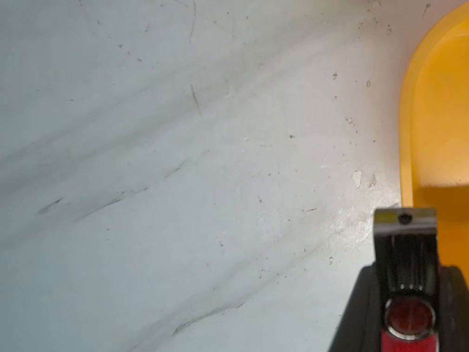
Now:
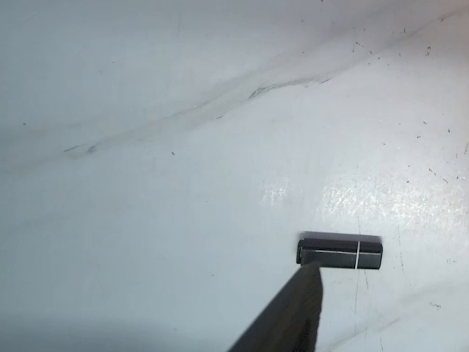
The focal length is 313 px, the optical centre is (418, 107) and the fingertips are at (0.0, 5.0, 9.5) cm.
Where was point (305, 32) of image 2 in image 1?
[211, 275]
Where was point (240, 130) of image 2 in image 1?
out of view
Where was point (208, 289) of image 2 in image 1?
out of view
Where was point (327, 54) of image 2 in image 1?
[237, 284]
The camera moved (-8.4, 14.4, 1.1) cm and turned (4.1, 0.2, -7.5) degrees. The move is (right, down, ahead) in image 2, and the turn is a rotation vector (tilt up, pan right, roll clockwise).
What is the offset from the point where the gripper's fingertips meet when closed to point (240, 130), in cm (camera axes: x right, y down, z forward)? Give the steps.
Same point in image 1: out of view, so can't triangulate
Depth ≈ 19.6 cm
Right of the camera ≈ -11.2 cm
Down from the camera ≈ 1.3 cm
From the fingertips = (right, down, depth) - fingertips = (-11.2, 1.3, 19.6) - (0.0, 5.0, 9.5) = (-11.2, -3.7, 10.1) cm
Would the fingertips close on that exact spot? no
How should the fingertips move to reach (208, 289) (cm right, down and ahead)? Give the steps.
Same point in image 1: out of view, so can't triangulate
Depth ≈ 20.9 cm
Right of the camera ≈ -14.1 cm
Down from the camera ≈ 11.4 cm
From the fingertips = (right, down, depth) - fingertips = (-14.1, 11.4, 20.9) - (0.0, 5.0, 9.5) = (-14.1, 6.4, 11.4) cm
Would the fingertips close on that exact spot? no
